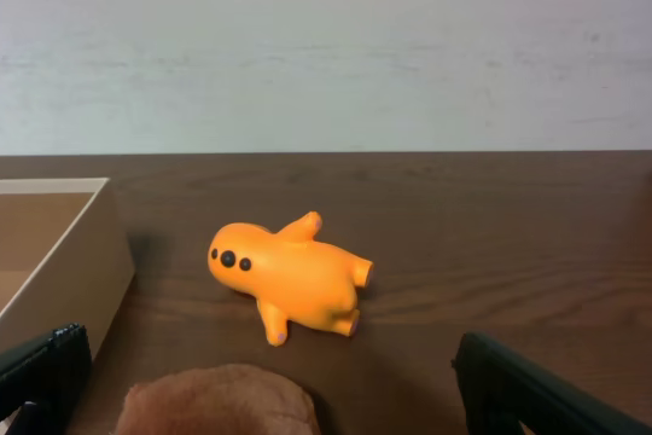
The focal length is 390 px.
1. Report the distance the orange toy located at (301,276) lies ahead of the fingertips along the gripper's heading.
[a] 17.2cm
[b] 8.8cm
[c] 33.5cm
a
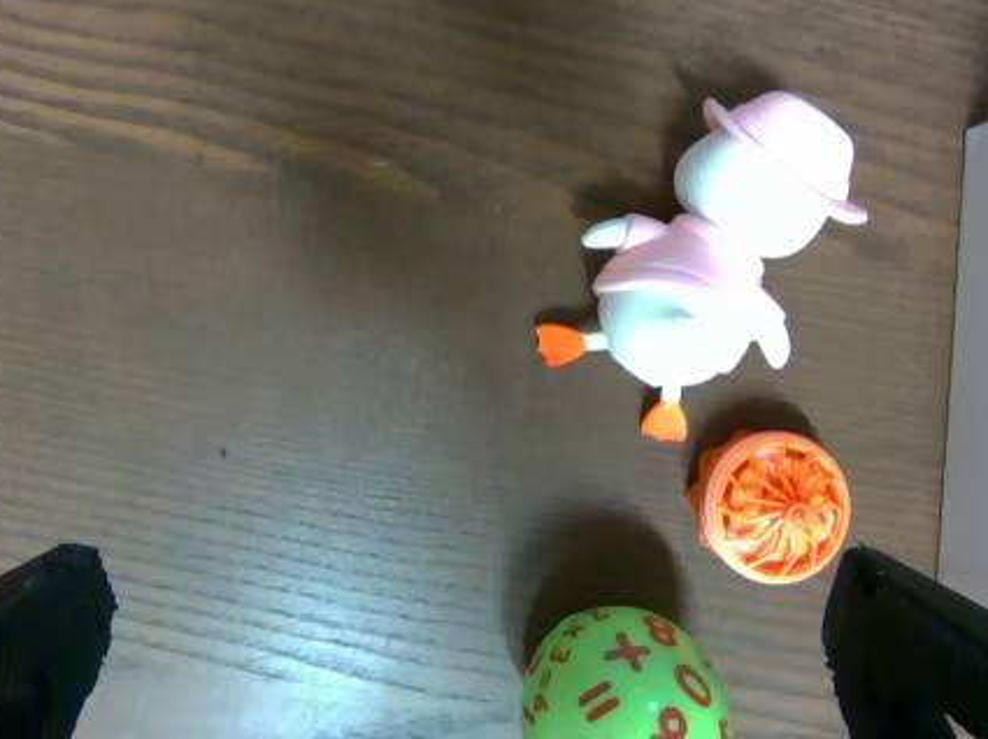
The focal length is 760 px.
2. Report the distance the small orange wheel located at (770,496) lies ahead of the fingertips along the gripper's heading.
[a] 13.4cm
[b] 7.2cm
a
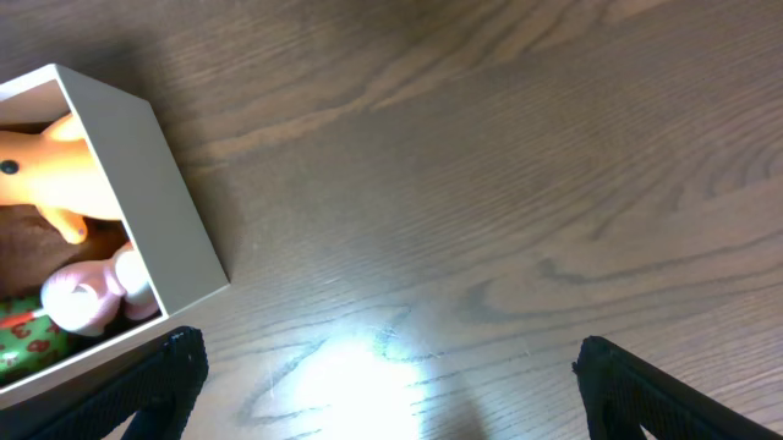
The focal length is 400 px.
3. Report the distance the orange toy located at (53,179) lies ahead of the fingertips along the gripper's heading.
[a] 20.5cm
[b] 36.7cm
a
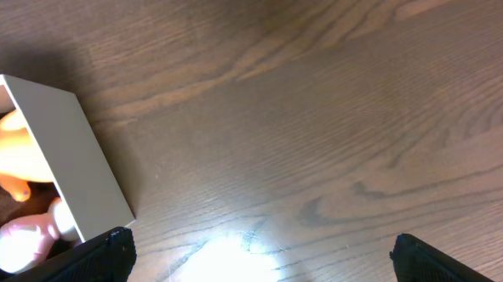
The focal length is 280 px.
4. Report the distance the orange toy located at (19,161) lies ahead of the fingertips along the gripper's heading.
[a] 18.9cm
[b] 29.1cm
a
